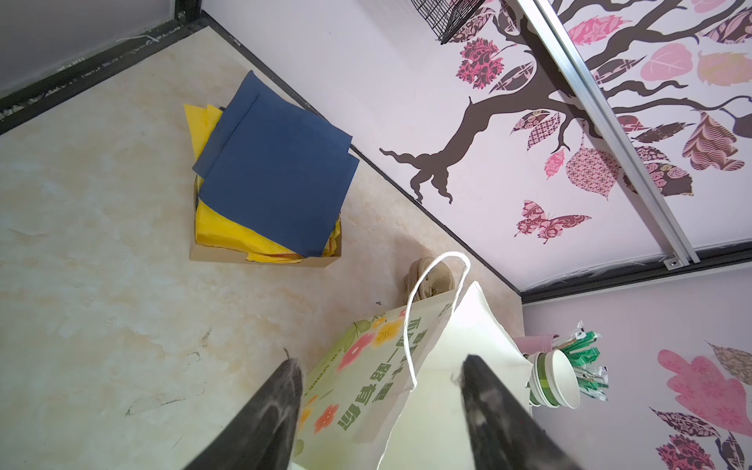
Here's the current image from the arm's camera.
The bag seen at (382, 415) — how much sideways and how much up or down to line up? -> 3 mm to the right; 125 mm down
